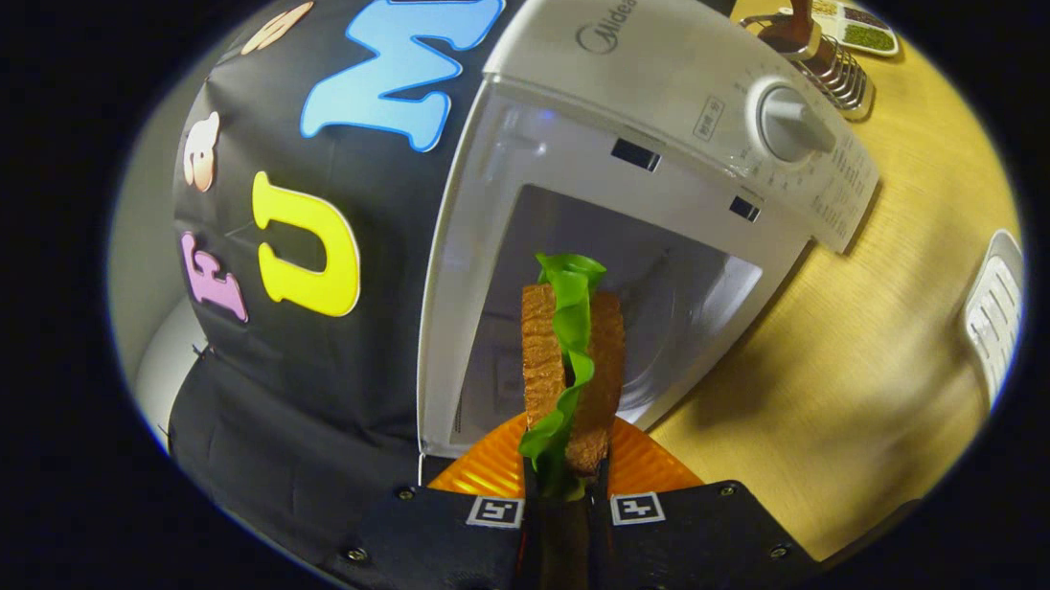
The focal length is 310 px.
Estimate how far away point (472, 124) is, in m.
0.096
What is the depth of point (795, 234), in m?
0.157
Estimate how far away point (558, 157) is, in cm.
11.2
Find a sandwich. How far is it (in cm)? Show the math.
Position in the image: (572, 311)
Opposite edges: (524, 376), (623, 377)
Size in pixels = sqrt((623 - 524)^2 + (377 - 376)^2) = 99 px
Real size ≈ 3.7 cm
Distance = focal length * real size / size in pixels = 310 * 3.7 / 99 = 11.6 cm
